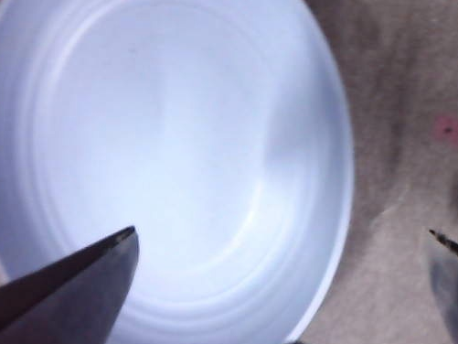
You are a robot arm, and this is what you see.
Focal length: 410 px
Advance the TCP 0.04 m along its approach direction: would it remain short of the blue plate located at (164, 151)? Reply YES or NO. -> YES
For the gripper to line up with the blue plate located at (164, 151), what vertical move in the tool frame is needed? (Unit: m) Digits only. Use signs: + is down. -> -0.004
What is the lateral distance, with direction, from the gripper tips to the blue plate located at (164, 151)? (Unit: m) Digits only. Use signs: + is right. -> -0.060
